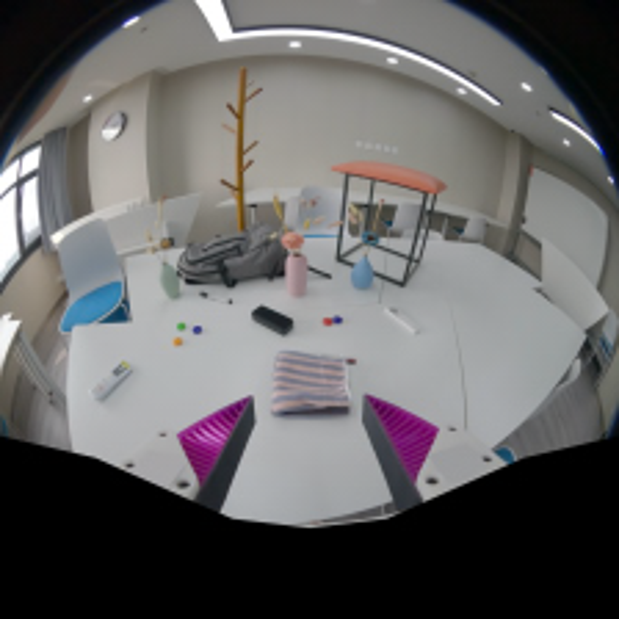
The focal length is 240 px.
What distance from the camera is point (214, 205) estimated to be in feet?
8.47

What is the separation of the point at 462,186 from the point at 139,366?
13.627 ft

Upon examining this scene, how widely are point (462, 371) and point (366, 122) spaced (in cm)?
289.4

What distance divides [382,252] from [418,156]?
7.853 ft

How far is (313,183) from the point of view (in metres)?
2.63

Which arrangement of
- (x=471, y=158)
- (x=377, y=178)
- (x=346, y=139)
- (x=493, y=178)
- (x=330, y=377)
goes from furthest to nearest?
(x=493, y=178)
(x=471, y=158)
(x=346, y=139)
(x=377, y=178)
(x=330, y=377)

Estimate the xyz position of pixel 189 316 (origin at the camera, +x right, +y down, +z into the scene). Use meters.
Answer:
(-0.407, 0.026, 0.747)

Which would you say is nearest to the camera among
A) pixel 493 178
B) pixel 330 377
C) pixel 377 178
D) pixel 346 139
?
pixel 330 377

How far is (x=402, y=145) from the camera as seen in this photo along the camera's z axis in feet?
7.84

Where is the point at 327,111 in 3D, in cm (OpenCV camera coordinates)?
(20.2, -225.7, 207.2)

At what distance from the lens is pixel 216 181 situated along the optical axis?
2402mm

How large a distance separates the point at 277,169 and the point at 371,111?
1399 mm

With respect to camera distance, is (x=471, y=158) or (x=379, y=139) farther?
(x=471, y=158)

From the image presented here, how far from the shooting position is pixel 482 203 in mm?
2980

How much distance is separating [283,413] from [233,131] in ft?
4.67

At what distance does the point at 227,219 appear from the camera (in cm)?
272.8

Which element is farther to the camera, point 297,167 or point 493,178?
point 493,178

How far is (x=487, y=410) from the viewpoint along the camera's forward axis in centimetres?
48.1

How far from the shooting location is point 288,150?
7.668 ft

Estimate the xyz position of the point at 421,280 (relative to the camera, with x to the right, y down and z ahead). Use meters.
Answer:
(0.515, -0.130, 1.030)

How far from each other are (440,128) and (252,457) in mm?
3842

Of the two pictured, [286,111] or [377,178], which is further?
[286,111]

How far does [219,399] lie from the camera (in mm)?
513
